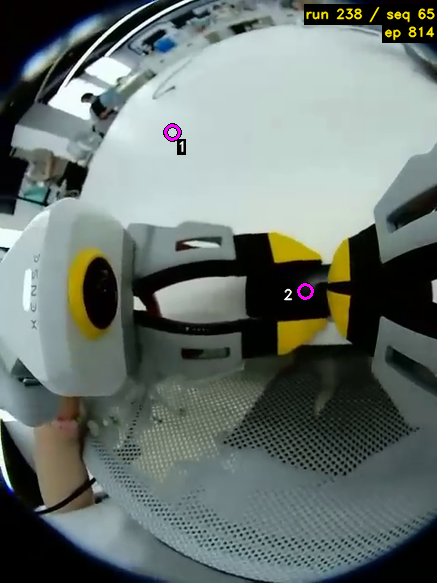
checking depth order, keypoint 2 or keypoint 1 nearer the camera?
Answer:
keypoint 2
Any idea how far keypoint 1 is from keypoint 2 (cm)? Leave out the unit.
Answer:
34.9
